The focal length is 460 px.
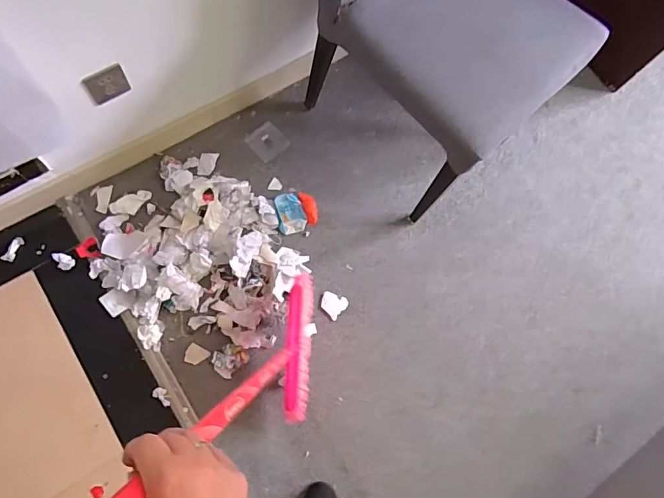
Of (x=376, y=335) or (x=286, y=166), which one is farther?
(x=286, y=166)

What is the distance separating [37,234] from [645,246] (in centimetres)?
170.4

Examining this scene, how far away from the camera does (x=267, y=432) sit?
1111 millimetres

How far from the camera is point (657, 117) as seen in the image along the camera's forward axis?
1.548 meters

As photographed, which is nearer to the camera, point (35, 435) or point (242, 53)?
point (35, 435)

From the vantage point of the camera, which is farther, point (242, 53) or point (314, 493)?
point (242, 53)

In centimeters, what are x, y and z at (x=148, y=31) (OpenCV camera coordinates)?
(-46.3, -54.7, 112.1)

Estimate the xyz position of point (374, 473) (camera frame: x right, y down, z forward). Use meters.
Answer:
(0.101, 0.540, 1.118)

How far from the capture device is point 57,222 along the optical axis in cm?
121.3

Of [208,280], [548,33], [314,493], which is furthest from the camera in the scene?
[208,280]

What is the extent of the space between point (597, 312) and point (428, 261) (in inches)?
18.58

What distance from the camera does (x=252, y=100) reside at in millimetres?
1395

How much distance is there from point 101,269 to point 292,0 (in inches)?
36.05

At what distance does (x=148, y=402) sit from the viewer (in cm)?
109.5

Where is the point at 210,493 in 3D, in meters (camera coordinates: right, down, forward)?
(-0.078, 0.157, 0.290)

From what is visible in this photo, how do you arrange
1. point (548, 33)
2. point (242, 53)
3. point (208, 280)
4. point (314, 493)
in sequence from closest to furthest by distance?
1. point (548, 33)
2. point (314, 493)
3. point (208, 280)
4. point (242, 53)

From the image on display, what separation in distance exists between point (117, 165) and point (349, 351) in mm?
829

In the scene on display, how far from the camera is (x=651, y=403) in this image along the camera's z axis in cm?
125.3

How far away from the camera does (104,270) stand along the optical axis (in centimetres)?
117.1

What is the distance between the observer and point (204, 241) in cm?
120.6

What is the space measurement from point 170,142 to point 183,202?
0.737ft

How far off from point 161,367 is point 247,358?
8.59 inches

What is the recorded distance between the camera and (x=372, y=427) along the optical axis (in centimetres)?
115.5
